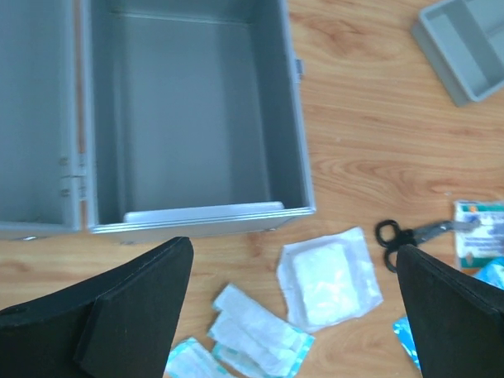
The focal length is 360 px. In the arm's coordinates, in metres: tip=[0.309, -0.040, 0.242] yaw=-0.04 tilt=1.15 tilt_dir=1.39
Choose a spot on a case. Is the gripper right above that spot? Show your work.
Case: pixel (121, 126)
Spot straight below the gripper: (226, 272)
Error right in the picture ≈ -0.116 m
Error up in the picture ≈ 0.136 m
Picture right, in the arm's axes = (cos(yaw), sin(yaw)) = (cos(-0.04), sin(-0.04)) = (0.999, -0.040)
Picture up, in the arm's axes = (-sin(yaw), cos(yaw)) = (0.040, 0.999)
Move = error right * picture right + error up * picture up = -0.116 * (0.999, -0.040) + 0.136 * (0.040, 0.999) = (-0.110, 0.141) m
Target = tip + move = (0.309, -0.040) + (-0.110, 0.141) = (0.199, 0.101) m
Length of the move = sqrt((-0.110)^2 + 0.141^2) = 0.179 m
Lined up (within 0.02 m)? 0.179 >= 0.02, so no
